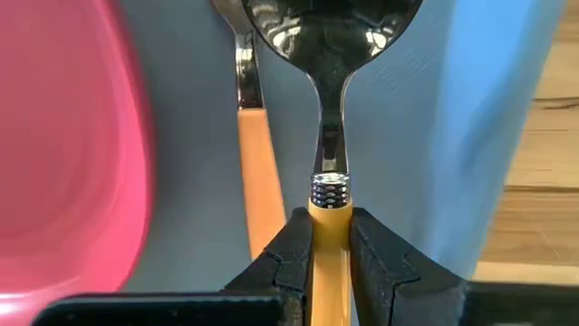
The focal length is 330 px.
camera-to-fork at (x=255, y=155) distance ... 12.4 centimeters
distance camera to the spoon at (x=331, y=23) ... 8.1 centimeters
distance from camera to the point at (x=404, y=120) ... 12.2 centimeters
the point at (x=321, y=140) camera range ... 9.4 centimeters
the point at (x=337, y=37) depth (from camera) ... 8.2 centimeters
